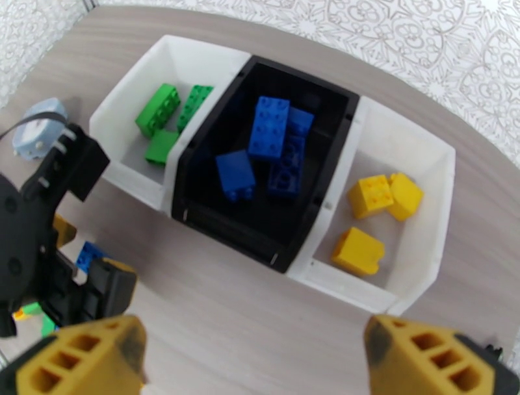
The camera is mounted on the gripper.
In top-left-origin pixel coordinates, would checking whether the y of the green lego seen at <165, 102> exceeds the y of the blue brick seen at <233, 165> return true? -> no
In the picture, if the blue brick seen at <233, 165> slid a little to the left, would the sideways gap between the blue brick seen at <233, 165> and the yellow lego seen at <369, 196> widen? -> yes
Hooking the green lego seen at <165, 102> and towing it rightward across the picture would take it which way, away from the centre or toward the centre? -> toward the centre
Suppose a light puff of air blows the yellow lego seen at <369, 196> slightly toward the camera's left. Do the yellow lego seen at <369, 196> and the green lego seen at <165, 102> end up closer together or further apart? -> closer together
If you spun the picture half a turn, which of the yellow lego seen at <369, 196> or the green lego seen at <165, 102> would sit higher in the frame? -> the yellow lego
